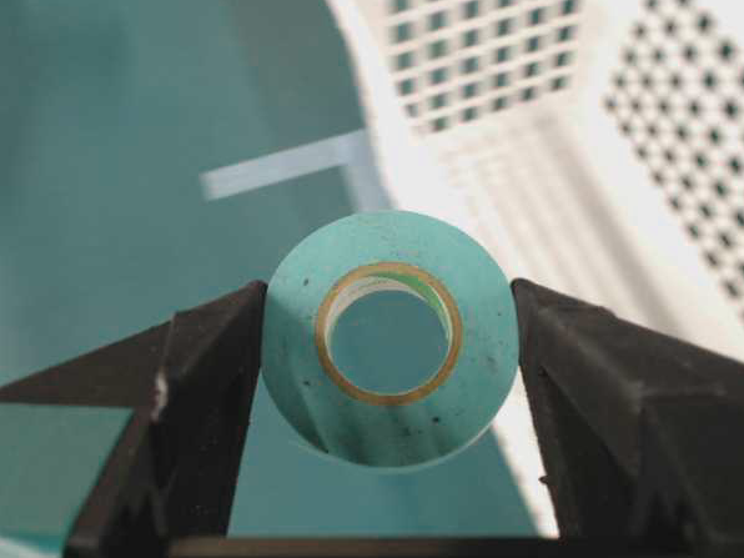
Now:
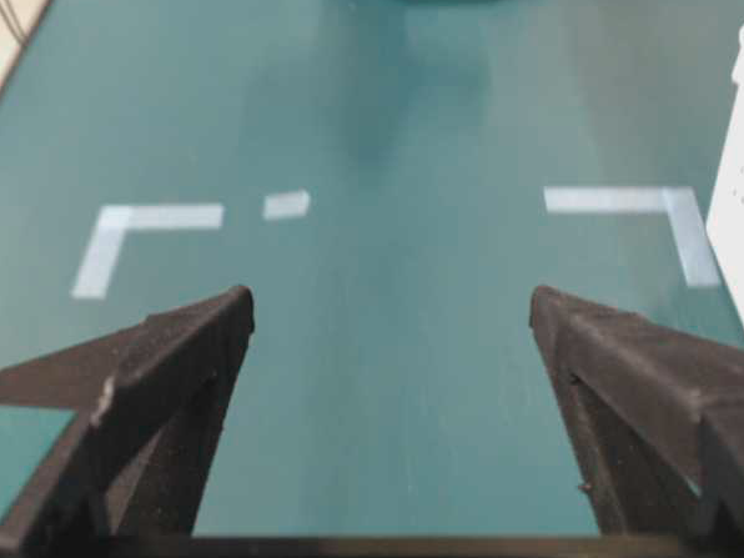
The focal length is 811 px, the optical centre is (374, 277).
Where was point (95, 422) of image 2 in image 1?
on the gripper
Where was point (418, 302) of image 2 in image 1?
hidden
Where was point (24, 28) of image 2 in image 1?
out of view
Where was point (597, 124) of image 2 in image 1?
[251, 68]
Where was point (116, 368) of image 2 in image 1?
on the gripper
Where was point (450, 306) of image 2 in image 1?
hidden
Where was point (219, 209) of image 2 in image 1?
out of view
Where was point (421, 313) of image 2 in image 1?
hidden
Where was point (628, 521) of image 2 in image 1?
on the gripper
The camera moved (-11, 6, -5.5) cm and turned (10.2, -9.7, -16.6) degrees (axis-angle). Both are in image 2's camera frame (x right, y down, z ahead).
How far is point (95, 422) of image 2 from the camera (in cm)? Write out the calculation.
In image 1: it moves with the camera, so can't triangulate
Depth ≈ 8.9 cm
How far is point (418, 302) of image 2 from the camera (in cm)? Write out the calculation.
In image 1: hidden, so can't triangulate
Depth ≈ 43.5 cm
